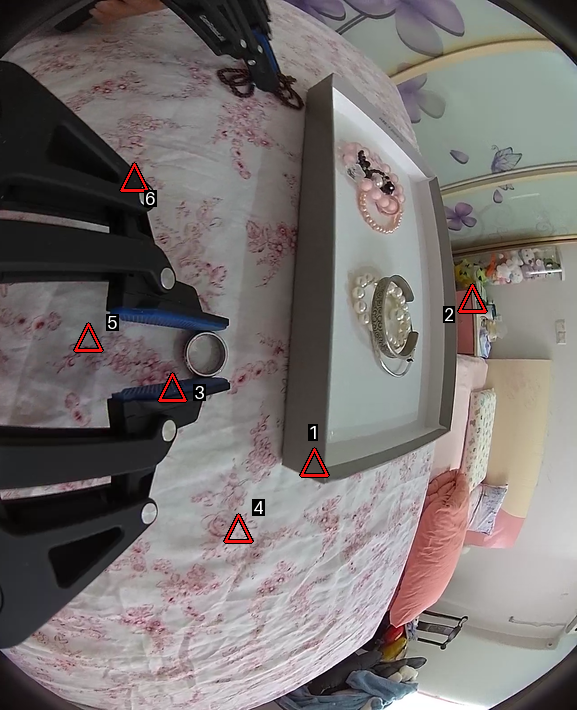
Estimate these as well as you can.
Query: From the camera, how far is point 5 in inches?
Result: approximately 3.6 in
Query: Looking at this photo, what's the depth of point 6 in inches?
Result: approximately 2.1 in
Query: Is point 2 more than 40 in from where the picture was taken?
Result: yes
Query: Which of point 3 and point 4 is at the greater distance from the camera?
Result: point 4
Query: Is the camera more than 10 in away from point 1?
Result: no
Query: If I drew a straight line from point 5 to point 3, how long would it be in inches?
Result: approximately 1.9 in
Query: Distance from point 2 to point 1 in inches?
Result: approximately 74.7 in
